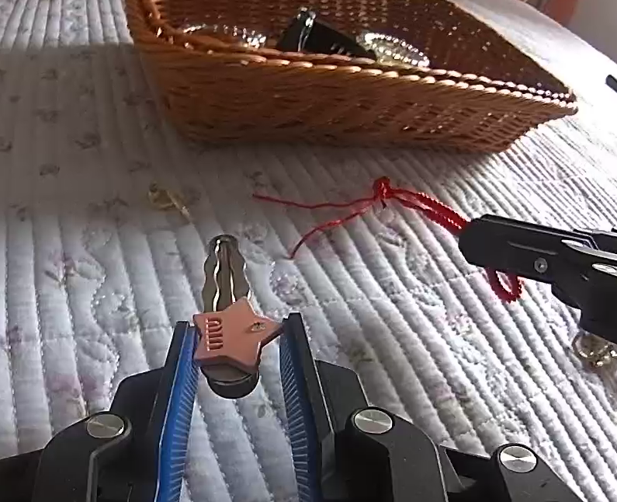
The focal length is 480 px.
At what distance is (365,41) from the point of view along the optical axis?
11.75 inches

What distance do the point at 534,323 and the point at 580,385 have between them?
38 mm

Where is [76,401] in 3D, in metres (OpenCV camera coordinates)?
(-0.066, 0.045, 0.122)

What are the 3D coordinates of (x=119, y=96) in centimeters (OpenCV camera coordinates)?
(-10.4, -8.6, 24.1)

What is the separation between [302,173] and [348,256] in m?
0.055

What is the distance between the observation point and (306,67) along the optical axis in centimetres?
18.2

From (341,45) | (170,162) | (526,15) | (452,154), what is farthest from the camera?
(526,15)

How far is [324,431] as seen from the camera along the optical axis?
0.264ft

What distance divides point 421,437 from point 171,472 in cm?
4.3

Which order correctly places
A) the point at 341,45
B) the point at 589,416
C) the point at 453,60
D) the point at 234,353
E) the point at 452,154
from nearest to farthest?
the point at 234,353
the point at 589,416
the point at 341,45
the point at 452,154
the point at 453,60

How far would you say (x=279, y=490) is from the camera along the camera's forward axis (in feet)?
0.403

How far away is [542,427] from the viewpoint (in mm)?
163

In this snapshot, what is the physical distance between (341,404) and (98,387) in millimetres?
79

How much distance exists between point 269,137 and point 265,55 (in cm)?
6.1

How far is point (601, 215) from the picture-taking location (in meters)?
0.311

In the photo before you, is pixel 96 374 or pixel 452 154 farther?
pixel 452 154

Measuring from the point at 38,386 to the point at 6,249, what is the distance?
0.059 m

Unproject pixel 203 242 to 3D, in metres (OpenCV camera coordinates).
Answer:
(-0.041, -0.003, 0.184)

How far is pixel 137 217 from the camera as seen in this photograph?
18.1cm

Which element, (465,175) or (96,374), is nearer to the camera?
(96,374)

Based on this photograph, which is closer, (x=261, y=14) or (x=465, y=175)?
(x=465, y=175)

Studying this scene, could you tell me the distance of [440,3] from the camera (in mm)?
370

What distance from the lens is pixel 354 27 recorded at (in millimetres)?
355
